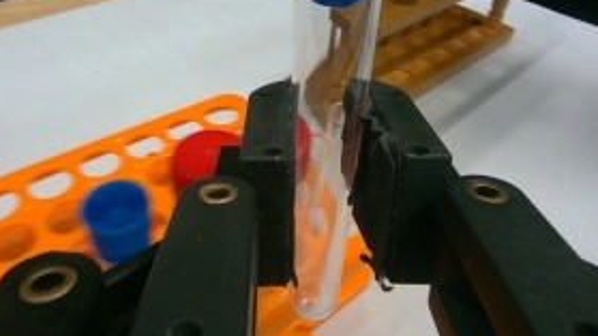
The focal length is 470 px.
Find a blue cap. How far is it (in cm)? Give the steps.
Location: (114, 208)
Endpoints: (90, 232), (147, 208)
Apparent size = √((147 − 90)² + (232 − 208)²) = 62 px
Physical size ≈ 1.4 cm
Distance from the camera = focal length × physical size ÷ apparent size = 470 × 1.4 ÷ 62 = 10.6 cm
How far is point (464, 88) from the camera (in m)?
0.38
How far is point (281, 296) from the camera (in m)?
0.17
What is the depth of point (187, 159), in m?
0.21
